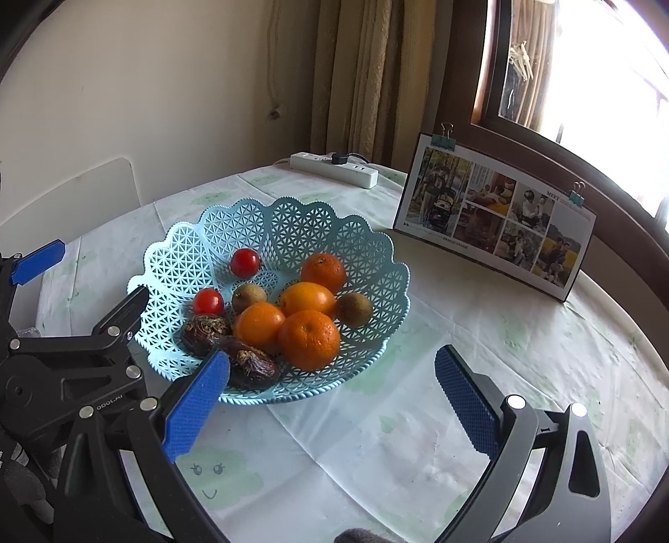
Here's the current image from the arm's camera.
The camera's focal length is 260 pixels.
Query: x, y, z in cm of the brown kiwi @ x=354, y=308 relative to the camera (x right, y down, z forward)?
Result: (1.5, 2.3, 17.7)
